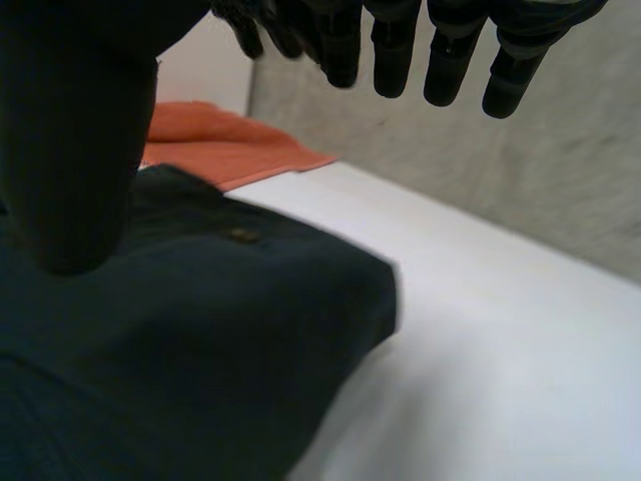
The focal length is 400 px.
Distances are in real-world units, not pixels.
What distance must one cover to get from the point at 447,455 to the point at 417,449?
0.059 ft

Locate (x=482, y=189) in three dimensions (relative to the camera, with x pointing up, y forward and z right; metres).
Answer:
(0.077, 0.639, 0.268)

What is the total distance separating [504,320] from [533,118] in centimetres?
34.8

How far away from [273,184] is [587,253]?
18.31 inches

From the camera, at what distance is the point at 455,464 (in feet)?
0.73

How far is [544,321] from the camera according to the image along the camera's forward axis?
0.39 meters

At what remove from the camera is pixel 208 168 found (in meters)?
0.56

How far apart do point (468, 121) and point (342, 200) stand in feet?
0.81

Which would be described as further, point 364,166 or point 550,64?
point 364,166

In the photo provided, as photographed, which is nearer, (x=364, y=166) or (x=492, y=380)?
(x=492, y=380)

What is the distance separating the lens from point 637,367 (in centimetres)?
35.2

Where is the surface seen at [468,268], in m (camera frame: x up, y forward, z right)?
(-0.037, 0.469, 0.180)

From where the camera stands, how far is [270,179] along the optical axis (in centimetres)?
60.9

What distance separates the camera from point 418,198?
2.278 ft

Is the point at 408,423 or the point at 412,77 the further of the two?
the point at 412,77

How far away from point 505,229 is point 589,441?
41.8 centimetres

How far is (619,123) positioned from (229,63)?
71.5cm

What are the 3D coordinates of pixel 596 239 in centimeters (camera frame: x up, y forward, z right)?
(-0.4, 55.3, 39.5)

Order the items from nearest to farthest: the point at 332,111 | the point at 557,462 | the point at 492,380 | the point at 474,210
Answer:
the point at 557,462 < the point at 492,380 < the point at 474,210 < the point at 332,111

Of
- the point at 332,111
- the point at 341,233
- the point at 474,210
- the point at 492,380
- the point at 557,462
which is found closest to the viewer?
the point at 557,462

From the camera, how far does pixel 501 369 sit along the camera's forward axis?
307 mm

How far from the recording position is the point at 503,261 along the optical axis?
51.8 centimetres

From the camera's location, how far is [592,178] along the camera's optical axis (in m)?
0.54
